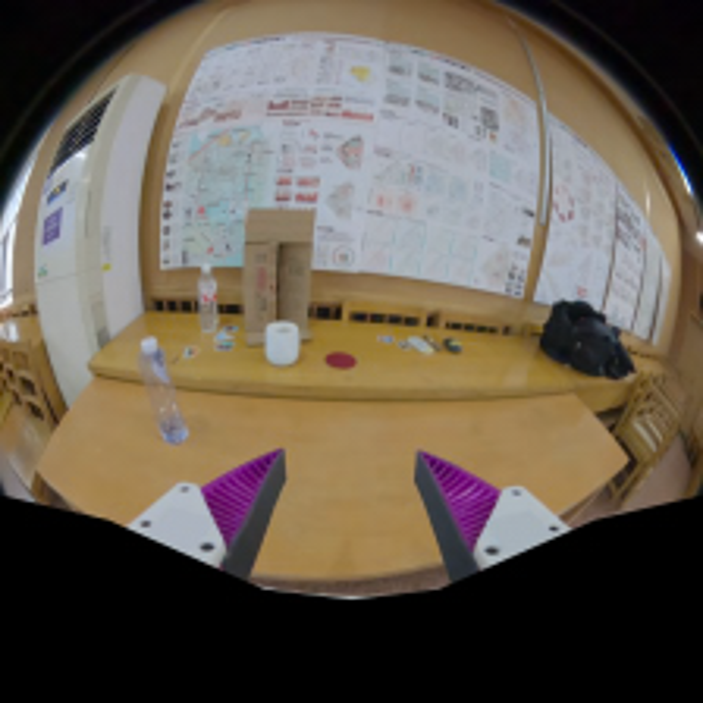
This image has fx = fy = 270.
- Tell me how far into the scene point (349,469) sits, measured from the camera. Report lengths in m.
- approx. 0.509 m
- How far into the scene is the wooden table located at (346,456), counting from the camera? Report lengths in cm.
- approx. 53.8 cm
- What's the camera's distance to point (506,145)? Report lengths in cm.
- approx. 79.5 cm
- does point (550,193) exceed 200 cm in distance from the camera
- no
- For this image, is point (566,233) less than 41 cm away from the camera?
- no
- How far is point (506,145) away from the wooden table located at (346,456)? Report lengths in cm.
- approx. 135.5 cm
